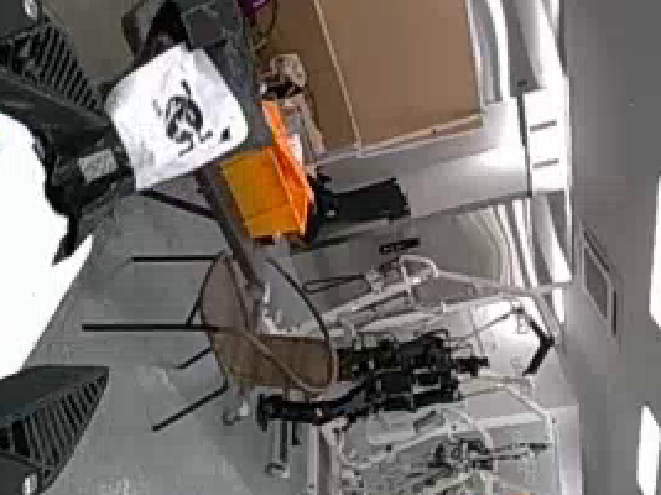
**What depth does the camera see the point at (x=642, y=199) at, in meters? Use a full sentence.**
The camera sees the point at (x=642, y=199) at a depth of 3.82 m.

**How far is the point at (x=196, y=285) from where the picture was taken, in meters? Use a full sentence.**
The estimated depth of the point at (x=196, y=285) from the camera is 2.82 m.

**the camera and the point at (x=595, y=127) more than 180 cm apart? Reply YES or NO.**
YES.

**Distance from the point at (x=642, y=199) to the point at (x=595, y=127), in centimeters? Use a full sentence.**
From the point at (x=595, y=127) to the point at (x=642, y=199) it is 68 cm.

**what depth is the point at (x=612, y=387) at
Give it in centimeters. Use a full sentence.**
The point at (x=612, y=387) lies at roughly 525 cm from the camera.

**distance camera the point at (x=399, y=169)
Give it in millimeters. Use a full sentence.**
The estimated depth of the point at (x=399, y=169) from the camera is 5337 mm.

